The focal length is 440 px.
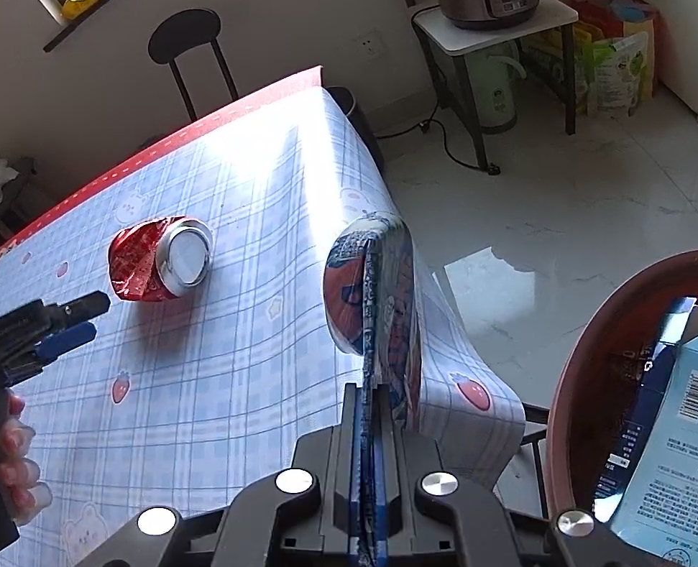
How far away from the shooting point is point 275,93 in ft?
1.628

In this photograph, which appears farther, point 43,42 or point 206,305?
point 43,42

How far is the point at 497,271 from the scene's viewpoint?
42.28 inches

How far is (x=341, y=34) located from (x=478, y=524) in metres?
1.415

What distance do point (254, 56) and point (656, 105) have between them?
1.330 m

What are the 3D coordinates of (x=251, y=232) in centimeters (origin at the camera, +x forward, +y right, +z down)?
(37.2, -8.4, -4.4)

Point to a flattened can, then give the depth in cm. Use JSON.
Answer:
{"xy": [146, 260], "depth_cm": 33.8}

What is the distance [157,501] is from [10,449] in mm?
115

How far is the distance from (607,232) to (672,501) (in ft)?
3.208

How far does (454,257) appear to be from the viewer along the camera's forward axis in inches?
44.98

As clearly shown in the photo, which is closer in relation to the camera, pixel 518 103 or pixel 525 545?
pixel 525 545

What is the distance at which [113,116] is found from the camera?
124.2 cm

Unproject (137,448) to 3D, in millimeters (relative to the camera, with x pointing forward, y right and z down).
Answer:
(300, -166, 129)

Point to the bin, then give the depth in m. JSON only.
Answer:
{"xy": [581, 379], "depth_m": 0.236}

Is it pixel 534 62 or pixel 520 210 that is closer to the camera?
pixel 520 210

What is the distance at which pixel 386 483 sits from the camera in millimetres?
81

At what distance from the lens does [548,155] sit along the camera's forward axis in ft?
3.911

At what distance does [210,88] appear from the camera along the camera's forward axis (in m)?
1.261

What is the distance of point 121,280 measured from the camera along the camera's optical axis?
1.128ft
